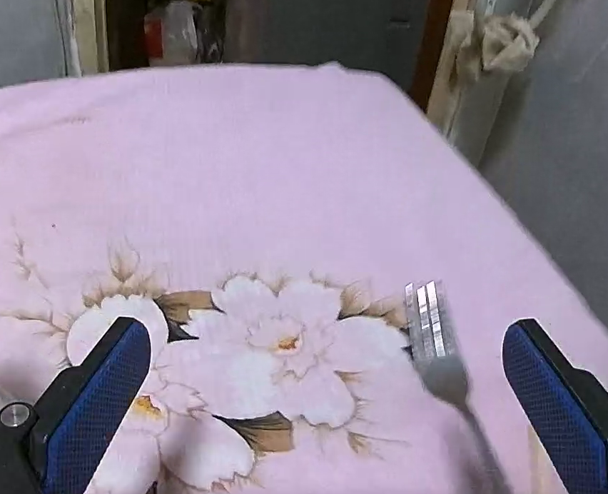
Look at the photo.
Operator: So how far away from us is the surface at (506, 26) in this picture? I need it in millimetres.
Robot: 629 millimetres
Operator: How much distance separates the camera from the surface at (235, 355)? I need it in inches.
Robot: 7.7 inches
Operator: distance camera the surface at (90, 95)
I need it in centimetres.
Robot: 33.8 centimetres
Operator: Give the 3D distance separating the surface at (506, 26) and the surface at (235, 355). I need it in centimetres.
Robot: 71.5 centimetres
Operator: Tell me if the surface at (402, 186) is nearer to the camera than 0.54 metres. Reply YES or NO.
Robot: YES
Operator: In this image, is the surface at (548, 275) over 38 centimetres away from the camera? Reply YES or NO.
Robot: NO
